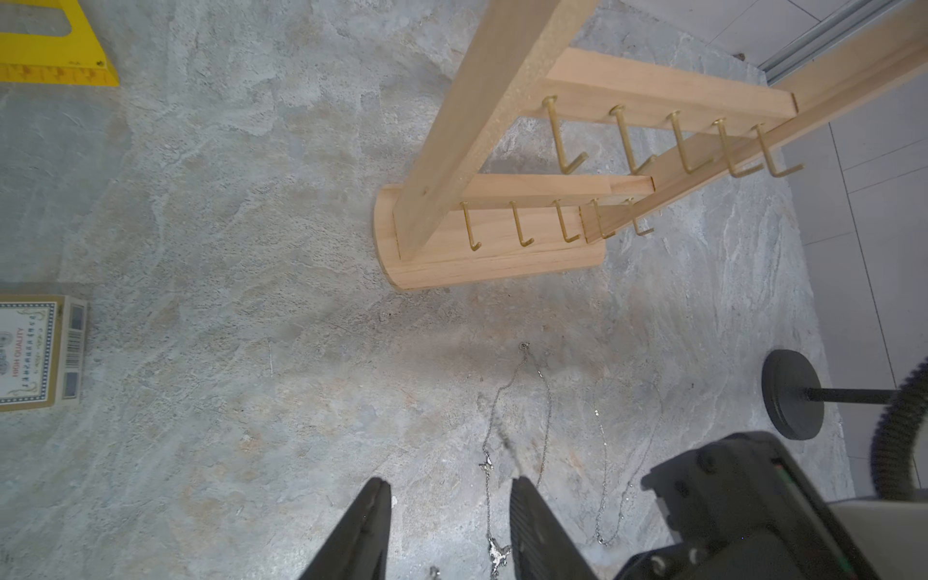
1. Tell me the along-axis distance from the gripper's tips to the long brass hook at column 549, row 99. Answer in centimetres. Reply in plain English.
Approx. 9.2 centimeters.
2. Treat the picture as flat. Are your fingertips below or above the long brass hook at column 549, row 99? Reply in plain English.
In the picture, the fingertips are below the long brass hook at column 549, row 99.
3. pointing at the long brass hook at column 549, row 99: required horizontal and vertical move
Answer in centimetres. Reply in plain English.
4.0 centimeters right and 9.8 centimeters up to line up with the long brass hook at column 549, row 99.
